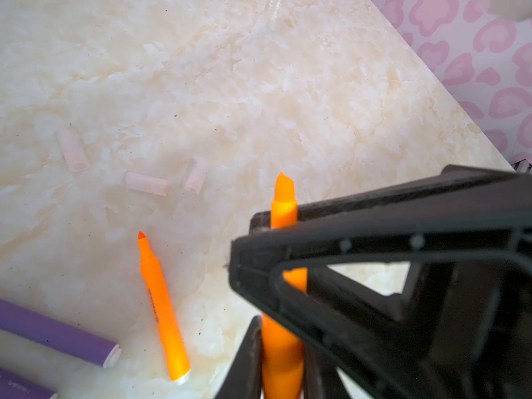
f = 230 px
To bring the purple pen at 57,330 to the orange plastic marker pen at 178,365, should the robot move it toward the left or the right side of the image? Right.
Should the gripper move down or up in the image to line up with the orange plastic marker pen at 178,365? Down.
